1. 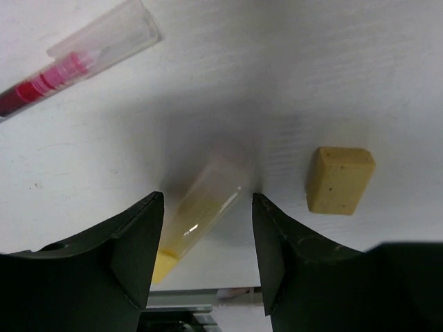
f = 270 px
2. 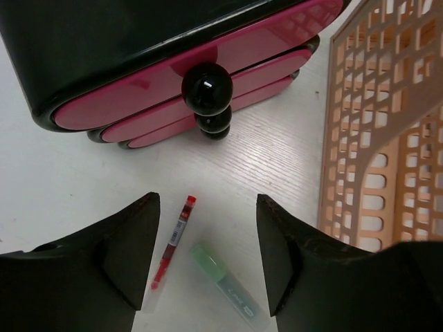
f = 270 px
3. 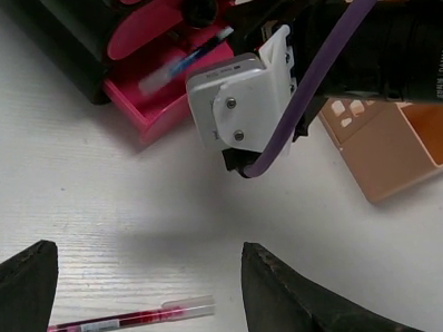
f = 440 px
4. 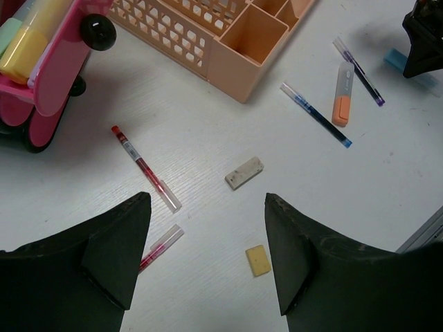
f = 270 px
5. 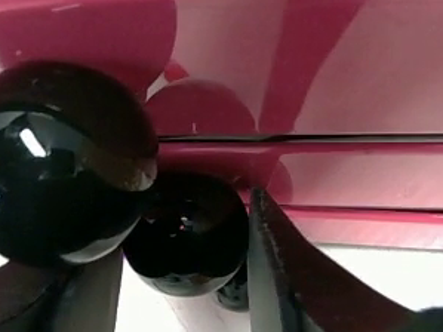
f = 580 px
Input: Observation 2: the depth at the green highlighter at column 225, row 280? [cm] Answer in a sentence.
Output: In camera coordinates, the green highlighter at column 225, row 280 has a depth of 29.3 cm.
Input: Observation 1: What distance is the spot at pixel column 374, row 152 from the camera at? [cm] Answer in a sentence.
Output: From the lens, the spot at pixel column 374, row 152 is about 12.3 cm away.
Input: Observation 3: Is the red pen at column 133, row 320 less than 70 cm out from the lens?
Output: Yes.
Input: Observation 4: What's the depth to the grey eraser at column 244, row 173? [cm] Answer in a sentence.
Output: The grey eraser at column 244, row 173 has a depth from the camera of 37.2 cm.
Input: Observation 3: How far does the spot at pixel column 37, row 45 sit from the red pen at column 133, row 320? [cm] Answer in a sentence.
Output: The distance separating the red pen at column 133, row 320 and the spot at pixel column 37, row 45 is roughly 25.7 cm.
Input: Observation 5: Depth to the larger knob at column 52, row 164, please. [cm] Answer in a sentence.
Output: The depth at the larger knob at column 52, row 164 is 8.5 cm.
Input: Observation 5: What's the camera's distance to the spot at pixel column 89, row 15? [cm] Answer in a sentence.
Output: The depth at the spot at pixel column 89, row 15 is 7.5 cm.
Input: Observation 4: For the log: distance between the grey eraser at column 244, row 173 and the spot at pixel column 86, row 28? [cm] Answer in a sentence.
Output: Measured in 3D, the distance from the grey eraser at column 244, row 173 to the spot at pixel column 86, row 28 is 24.2 cm.
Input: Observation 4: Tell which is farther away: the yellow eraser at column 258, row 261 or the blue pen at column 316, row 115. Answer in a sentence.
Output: Looking at the yellow eraser at column 258, row 261 and the blue pen at column 316, row 115, the one further back is the blue pen.
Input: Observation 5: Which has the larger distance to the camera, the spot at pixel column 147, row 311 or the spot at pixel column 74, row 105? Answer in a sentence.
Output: Between the spot at pixel column 147, row 311 and the spot at pixel column 74, row 105, the more distant from the lens is the spot at pixel column 147, row 311.
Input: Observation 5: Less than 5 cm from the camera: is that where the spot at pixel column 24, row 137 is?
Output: No.
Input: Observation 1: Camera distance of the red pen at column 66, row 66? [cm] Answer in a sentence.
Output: The red pen at column 66, row 66 has a depth from the camera of 10.8 cm.
